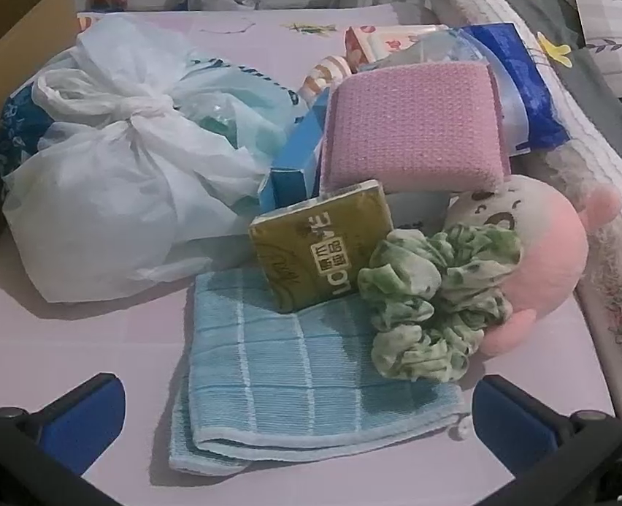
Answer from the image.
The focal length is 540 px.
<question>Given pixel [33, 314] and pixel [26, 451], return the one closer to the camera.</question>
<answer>pixel [26, 451]</answer>
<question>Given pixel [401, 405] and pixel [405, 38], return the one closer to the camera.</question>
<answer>pixel [401, 405]</answer>
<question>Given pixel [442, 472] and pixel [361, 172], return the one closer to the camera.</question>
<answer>pixel [442, 472]</answer>
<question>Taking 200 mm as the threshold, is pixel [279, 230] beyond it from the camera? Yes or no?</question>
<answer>Yes</answer>
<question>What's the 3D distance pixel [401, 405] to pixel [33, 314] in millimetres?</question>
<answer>233</answer>
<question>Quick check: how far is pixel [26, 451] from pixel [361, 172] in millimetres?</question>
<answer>266</answer>
